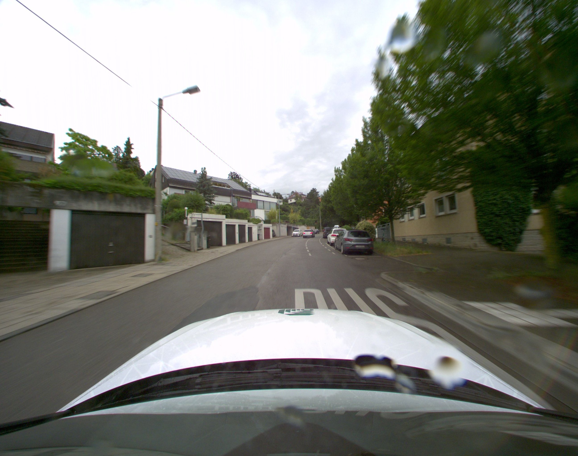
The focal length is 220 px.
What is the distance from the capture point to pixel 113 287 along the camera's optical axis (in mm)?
5632

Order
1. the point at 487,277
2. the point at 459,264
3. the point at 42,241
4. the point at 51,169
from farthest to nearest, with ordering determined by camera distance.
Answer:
the point at 51,169
the point at 42,241
the point at 459,264
the point at 487,277

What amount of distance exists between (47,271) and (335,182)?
2009 centimetres

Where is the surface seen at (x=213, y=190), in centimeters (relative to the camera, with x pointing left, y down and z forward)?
(1277, -567, 3461)

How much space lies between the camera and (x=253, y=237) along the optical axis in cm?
3154

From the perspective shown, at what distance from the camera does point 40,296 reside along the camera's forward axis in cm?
500

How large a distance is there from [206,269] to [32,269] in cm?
733

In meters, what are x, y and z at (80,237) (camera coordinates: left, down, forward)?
(8.65, 0.44, 8.81)

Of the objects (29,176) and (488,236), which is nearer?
(488,236)

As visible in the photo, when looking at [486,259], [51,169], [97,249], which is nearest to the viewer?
[486,259]

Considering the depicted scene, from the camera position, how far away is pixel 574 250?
24.0 ft

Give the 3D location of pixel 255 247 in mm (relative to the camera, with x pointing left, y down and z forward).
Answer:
(3173, 1706, 18354)

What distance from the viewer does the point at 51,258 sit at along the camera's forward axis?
8.39 meters

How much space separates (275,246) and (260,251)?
4137mm

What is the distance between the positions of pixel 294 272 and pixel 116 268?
7410 millimetres

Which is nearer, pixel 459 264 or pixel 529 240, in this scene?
pixel 459 264

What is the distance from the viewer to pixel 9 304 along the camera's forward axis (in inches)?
176

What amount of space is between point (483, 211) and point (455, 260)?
4.15 meters

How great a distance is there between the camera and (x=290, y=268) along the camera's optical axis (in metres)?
8.26

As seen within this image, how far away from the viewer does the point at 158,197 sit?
409 inches

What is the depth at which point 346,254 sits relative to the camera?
39.7ft

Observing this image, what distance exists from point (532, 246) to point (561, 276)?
332 inches

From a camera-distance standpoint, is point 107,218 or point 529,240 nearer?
point 107,218
